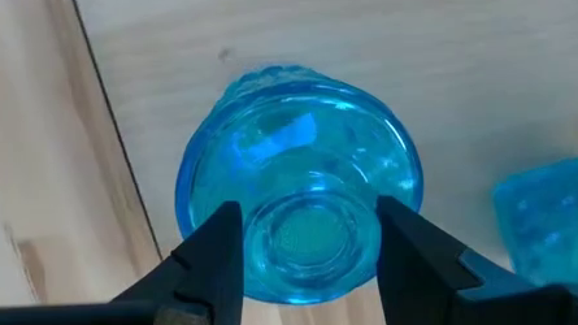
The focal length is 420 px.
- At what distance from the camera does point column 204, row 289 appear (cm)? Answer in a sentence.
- From where the picture was taken, point column 204, row 289 is about 6.3 centimetres away.
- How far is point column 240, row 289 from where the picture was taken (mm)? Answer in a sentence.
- Point column 240, row 289 sits 91 millimetres from the camera.
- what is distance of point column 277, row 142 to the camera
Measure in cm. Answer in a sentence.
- Relative to the camera, point column 277, row 142 sits at a depth of 10.7 centimetres.
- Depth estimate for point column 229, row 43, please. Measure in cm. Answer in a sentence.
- The camera sees point column 229, row 43 at a depth of 18.6 centimetres.
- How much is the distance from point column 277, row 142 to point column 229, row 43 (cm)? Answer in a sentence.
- Between point column 277, row 142 and point column 229, row 43, the distance is 9.6 centimetres.
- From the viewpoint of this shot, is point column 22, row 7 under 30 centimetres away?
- Yes
